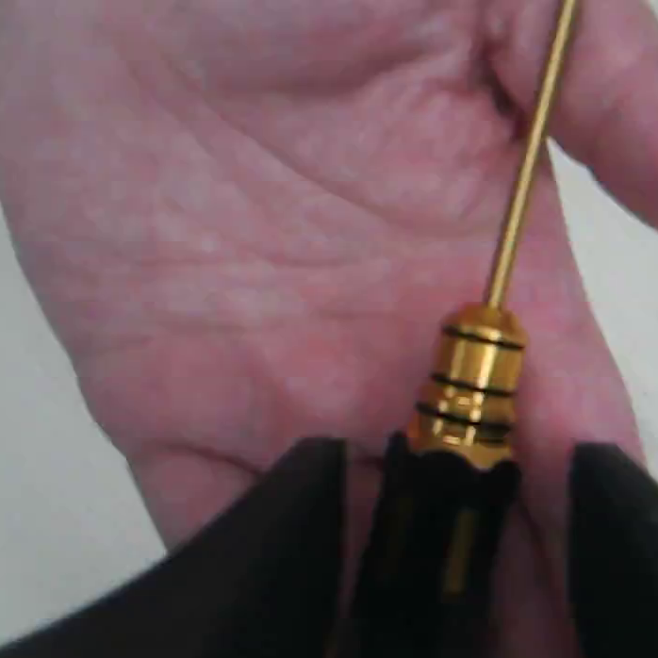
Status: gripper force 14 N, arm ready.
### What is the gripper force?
14 N

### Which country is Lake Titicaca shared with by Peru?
Bolivia

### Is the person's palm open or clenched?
open

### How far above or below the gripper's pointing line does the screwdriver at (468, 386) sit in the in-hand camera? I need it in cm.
2.0 up

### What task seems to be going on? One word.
handover

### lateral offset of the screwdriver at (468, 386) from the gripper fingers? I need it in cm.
0.1 to the right

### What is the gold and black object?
a screwdriver

